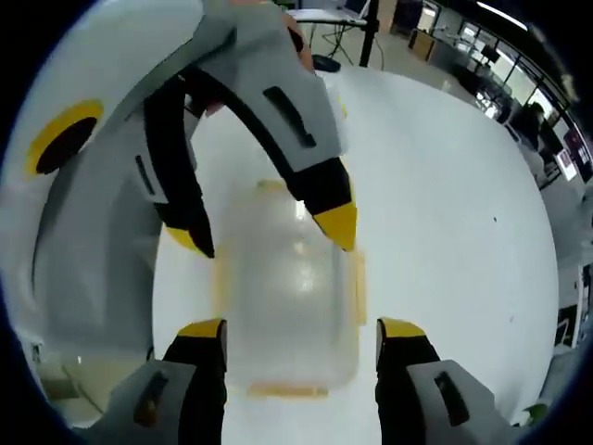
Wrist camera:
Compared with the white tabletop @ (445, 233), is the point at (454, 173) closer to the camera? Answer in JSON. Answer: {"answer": false}
